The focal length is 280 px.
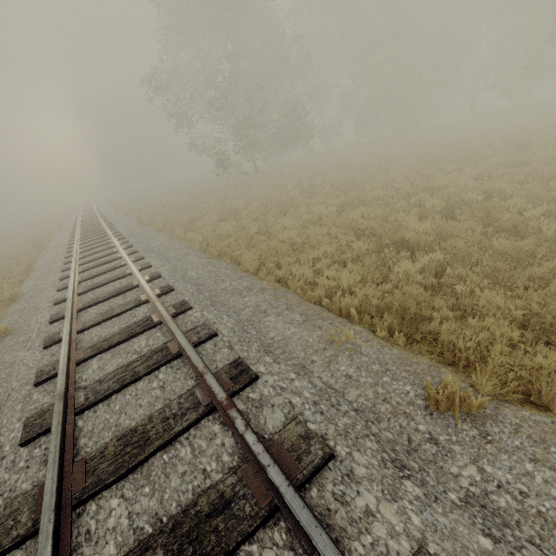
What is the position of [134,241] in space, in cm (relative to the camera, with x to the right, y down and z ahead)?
(-610, -153, 1180)

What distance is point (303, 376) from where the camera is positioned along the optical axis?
3229 millimetres

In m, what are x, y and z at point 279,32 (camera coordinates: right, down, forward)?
(0.12, -21.78, 24.67)

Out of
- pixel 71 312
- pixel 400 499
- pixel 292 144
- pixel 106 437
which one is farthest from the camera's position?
pixel 292 144

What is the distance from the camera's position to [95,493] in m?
2.44

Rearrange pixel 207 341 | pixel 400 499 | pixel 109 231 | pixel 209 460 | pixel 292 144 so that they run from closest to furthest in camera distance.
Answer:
1. pixel 400 499
2. pixel 209 460
3. pixel 207 341
4. pixel 109 231
5. pixel 292 144

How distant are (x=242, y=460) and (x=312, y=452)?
0.60 metres

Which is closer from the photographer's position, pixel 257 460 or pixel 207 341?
pixel 257 460

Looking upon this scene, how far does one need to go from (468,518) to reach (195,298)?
4898 mm

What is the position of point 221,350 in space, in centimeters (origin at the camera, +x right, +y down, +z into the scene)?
(-80, 102, 390)

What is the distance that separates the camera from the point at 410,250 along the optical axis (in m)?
6.46

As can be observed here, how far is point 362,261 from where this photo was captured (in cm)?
662

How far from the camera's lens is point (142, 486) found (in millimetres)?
2449

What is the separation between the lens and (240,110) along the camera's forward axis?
21.1 meters

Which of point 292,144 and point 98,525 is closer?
point 98,525

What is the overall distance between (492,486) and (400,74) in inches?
1368

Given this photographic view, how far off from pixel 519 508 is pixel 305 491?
1.45 meters

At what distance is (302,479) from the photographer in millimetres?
2148

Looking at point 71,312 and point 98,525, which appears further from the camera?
point 71,312

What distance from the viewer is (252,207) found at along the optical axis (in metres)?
13.2

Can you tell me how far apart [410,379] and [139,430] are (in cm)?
292
